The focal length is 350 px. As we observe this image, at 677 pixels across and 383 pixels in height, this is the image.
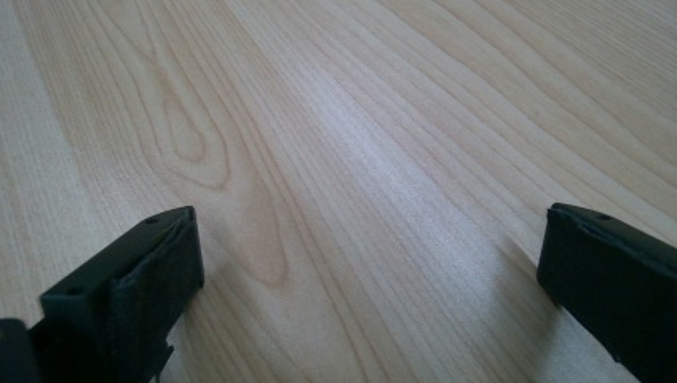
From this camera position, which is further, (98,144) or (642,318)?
(98,144)

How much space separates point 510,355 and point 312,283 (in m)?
0.054

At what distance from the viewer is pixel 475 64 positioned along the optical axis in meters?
0.133

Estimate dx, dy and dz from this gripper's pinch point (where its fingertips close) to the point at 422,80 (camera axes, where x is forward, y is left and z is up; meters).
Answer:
(0.017, -0.023, 0.048)

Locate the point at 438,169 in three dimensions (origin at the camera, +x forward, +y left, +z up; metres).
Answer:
(0.111, -0.032, 0.007)

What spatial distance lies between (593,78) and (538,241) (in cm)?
7.4

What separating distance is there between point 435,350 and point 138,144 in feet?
0.365

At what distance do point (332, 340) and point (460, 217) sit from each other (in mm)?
51

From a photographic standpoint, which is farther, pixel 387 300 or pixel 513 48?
pixel 513 48

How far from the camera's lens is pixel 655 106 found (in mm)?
123

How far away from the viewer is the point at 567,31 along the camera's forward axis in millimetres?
142

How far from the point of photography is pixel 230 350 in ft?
0.287

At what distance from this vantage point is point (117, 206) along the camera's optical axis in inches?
4.16

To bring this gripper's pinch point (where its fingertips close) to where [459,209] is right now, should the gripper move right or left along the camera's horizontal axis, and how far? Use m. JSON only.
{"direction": "right", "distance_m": 0.028}

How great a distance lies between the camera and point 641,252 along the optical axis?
0.200 feet

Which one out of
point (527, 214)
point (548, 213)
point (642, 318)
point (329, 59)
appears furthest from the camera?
point (329, 59)

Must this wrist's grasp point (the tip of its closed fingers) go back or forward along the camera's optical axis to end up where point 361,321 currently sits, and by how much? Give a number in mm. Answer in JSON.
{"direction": "back", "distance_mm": 22}

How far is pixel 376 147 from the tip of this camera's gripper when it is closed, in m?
0.021

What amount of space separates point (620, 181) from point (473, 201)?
4.9 centimetres

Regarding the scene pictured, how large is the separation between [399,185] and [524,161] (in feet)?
0.139

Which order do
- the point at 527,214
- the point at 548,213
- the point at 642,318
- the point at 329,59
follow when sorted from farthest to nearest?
the point at 329,59, the point at 527,214, the point at 548,213, the point at 642,318

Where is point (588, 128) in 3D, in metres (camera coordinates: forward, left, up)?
(0.119, -0.086, 0.022)

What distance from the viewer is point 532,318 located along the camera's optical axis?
0.298ft

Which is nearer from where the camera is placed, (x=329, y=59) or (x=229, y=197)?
(x=229, y=197)

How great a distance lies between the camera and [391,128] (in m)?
0.119

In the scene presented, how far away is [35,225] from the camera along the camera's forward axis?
0.338 ft

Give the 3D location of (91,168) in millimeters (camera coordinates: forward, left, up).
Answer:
(112, 80, 7)
